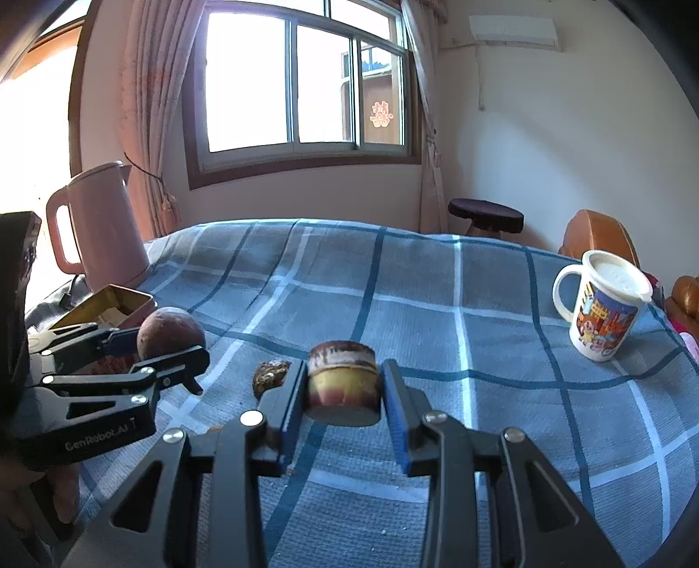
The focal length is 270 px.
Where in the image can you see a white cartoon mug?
(605, 306)

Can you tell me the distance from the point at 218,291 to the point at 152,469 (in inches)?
12.45

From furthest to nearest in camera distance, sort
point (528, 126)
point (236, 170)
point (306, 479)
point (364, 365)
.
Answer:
point (528, 126)
point (236, 170)
point (306, 479)
point (364, 365)

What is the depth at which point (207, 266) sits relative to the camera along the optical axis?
1.235 ft

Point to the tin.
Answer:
(109,303)

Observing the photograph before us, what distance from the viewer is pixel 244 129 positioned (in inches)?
44.24

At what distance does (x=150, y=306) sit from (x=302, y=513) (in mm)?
242

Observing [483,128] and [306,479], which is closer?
[306,479]

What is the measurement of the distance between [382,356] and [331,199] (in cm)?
150.8

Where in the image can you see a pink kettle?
(103, 227)

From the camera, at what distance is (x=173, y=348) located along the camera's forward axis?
0.449 feet

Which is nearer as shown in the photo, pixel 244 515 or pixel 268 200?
pixel 244 515

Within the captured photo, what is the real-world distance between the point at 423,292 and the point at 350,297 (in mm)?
86

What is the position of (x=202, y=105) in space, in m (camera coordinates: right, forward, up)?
(-0.623, 0.839, 0.868)

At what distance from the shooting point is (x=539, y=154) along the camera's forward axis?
150.3 centimetres

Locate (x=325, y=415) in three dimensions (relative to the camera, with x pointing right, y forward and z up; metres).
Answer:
(-0.006, 0.103, -0.048)

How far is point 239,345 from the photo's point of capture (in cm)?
24.0

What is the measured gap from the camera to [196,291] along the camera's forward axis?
340mm

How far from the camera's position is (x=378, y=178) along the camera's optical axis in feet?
5.90

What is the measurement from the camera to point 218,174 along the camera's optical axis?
3.426ft

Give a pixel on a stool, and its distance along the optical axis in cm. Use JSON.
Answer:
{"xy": [485, 216], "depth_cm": 166.2}
